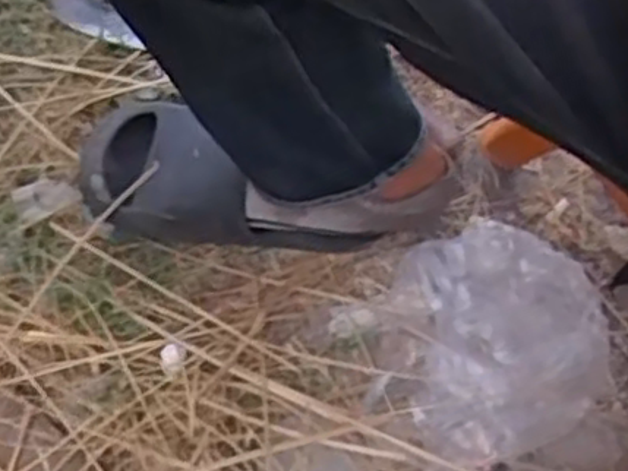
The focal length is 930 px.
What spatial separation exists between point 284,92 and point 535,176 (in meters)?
0.350

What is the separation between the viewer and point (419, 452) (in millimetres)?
770

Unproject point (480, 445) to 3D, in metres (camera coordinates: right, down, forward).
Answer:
(0.135, 0.171, 0.777)

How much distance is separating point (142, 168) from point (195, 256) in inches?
3.96

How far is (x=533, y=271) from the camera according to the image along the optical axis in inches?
31.41

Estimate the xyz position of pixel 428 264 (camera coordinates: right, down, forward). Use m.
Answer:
(0.097, 0.024, 0.805)

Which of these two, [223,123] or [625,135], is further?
[223,123]

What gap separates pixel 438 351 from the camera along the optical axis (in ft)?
2.658

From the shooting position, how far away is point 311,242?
83.2cm

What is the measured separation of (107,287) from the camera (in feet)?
2.616

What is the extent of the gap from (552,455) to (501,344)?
0.375 feet

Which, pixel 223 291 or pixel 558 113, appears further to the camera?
pixel 223 291

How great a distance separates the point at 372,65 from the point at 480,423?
12.97 inches

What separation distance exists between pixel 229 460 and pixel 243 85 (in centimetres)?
31.3

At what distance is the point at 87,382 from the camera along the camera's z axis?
2.527 feet

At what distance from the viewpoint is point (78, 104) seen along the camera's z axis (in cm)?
82.5

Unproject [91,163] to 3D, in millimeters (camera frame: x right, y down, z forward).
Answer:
(-187, -61, 771)

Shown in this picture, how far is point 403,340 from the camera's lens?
816 millimetres

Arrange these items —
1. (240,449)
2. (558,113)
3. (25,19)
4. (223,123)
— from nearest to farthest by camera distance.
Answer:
(558,113) < (223,123) < (240,449) < (25,19)

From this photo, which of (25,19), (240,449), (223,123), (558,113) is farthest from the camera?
(25,19)

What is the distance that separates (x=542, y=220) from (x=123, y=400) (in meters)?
0.404

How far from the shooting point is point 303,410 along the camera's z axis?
77.9 centimetres

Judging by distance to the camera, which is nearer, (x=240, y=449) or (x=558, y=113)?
(x=558, y=113)
